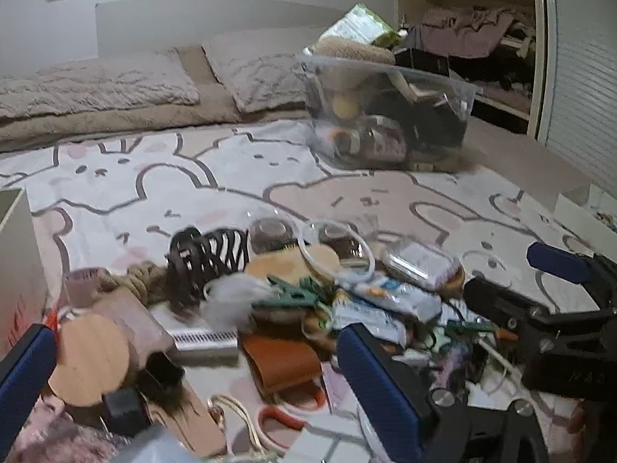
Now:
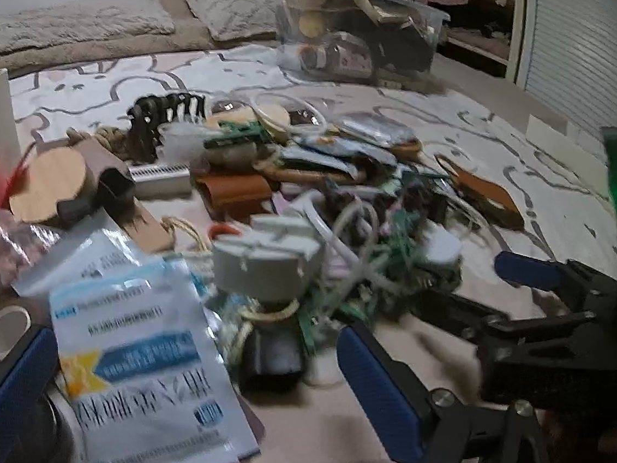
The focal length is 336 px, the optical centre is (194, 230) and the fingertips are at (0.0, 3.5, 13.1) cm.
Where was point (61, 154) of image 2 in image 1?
[99, 325]
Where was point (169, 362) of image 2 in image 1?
out of view
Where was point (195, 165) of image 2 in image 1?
[242, 326]
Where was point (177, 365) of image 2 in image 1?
out of view
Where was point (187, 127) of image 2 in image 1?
[233, 284]
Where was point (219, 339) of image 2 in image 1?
out of view
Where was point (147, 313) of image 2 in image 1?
out of view
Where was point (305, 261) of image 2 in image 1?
out of view
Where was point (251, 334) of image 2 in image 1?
out of view
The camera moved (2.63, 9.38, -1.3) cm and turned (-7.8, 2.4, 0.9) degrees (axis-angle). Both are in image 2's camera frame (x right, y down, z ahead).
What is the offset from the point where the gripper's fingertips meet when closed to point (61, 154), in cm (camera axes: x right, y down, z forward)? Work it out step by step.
In image 1: (99, 325)
Lens distortion: too large to triangulate
Depth ≈ 23.8 cm
Right of the camera ≈ -10.1 cm
Down from the camera ≈ -5.8 cm
Offset = (right, down, depth) - fingertips = (-10.1, -5.8, 23.8) - (0.0, 3.5, 13.1) = (-10.1, -9.3, 10.7) cm
Would closing now pinch that exact spot? no
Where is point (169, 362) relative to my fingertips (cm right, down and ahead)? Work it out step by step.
In image 1: out of view, so can't triangulate
Depth ≈ 12.7 cm
Right of the camera ≈ -1.0 cm
Down from the camera ≈ 5.3 cm
Offset = (right, down, depth) - fingertips = (-1.0, 5.3, 12.7) - (0.0, 3.5, 13.1) = (-1.0, 1.8, -0.4) cm
Would closing now pinch that exact spot? maybe
